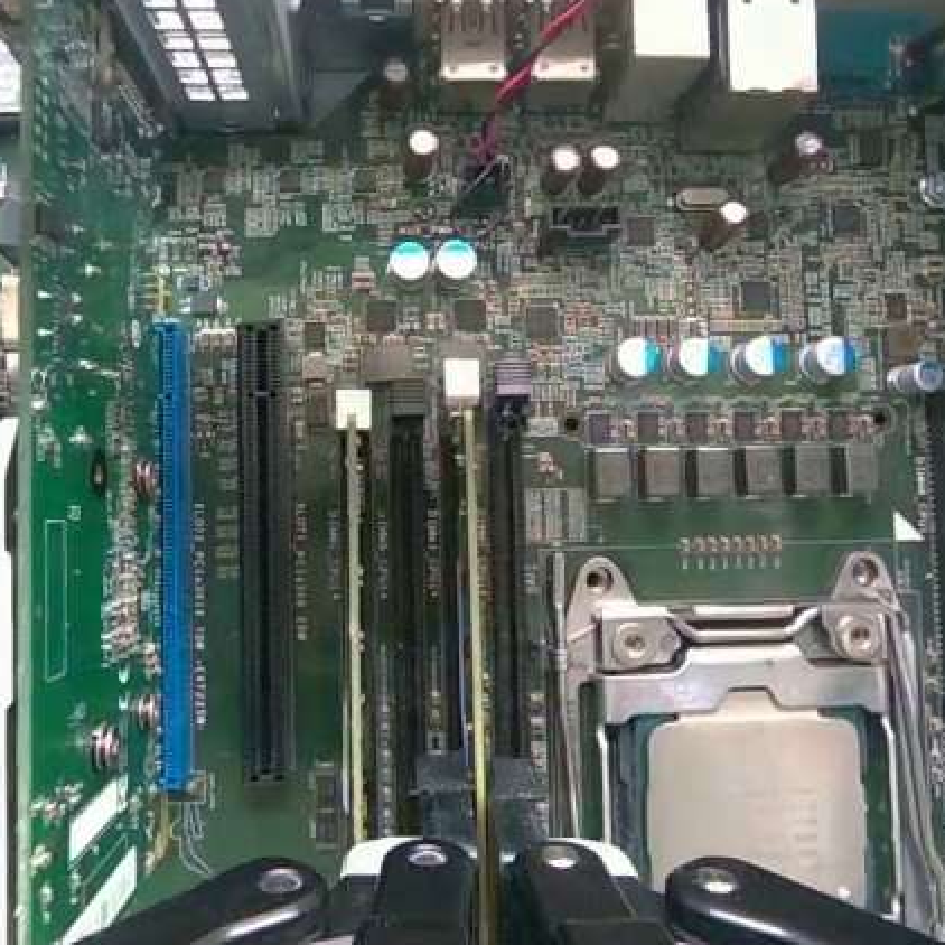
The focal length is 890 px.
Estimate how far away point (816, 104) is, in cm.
19.1
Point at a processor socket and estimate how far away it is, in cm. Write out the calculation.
Location: (758, 791)
Endpoints: (645, 789), (865, 799)
Span in the image = √((865 - 645)² + (799 - 789)²) = 220 px
True span ≈ 4.4 cm
Depth = focal length · true span / span in the image = 890 · 4.4 / 220 = 17.8 cm
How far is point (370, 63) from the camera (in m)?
0.185
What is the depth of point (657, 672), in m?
0.177
